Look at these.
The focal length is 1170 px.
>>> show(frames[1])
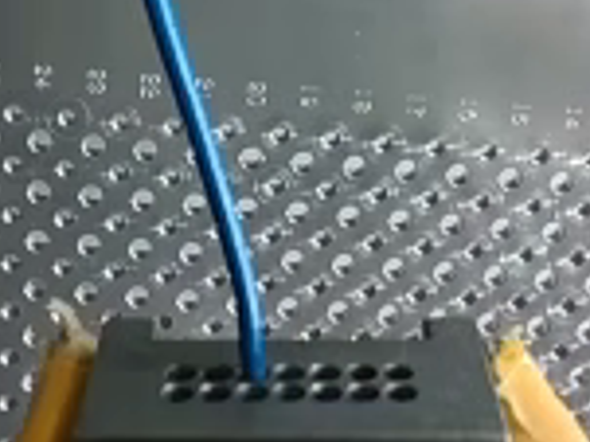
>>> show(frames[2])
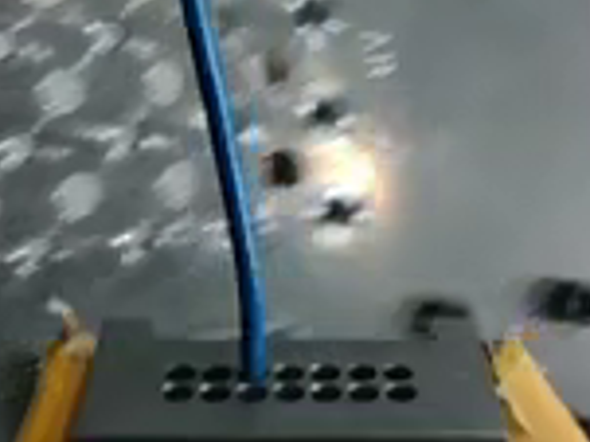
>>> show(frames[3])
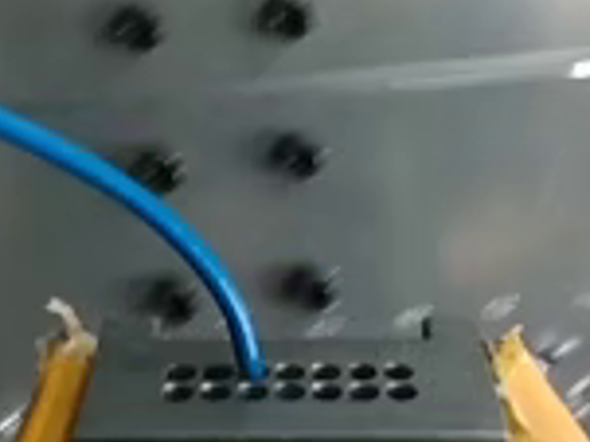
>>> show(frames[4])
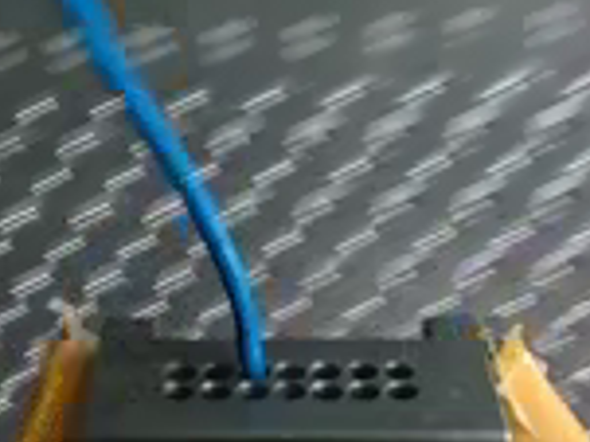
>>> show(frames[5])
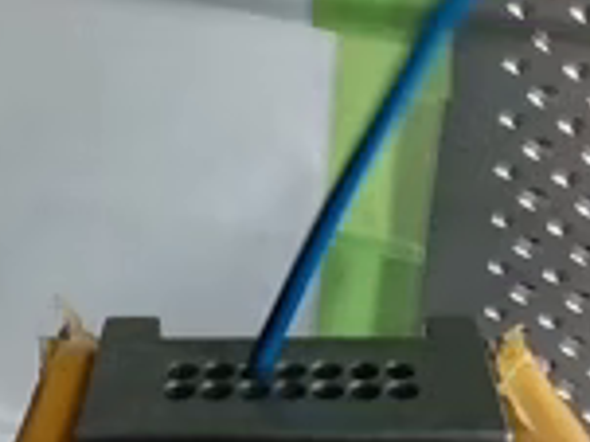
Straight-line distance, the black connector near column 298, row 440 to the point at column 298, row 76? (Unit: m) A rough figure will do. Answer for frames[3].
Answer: 0.14 m
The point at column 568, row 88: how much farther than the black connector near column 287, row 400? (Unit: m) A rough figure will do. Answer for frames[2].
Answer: 0.13 m
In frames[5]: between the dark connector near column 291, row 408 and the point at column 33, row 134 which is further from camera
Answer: The point at column 33, row 134
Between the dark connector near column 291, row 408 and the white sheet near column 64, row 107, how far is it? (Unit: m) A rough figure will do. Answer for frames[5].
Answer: 0.37 m
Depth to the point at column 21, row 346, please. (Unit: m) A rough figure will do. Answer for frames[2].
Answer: 0.22 m
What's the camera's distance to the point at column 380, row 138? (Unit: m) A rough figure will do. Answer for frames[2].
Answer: 0.24 m
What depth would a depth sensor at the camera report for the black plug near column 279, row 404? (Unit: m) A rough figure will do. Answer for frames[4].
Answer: 0.12 m
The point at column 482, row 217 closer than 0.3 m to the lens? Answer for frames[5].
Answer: No
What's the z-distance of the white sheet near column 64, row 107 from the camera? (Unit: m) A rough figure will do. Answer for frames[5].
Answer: 0.47 m
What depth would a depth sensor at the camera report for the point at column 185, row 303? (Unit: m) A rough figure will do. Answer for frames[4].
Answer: 0.32 m
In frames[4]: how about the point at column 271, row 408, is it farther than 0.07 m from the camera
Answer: Yes
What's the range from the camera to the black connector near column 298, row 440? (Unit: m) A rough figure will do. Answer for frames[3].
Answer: 0.11 m
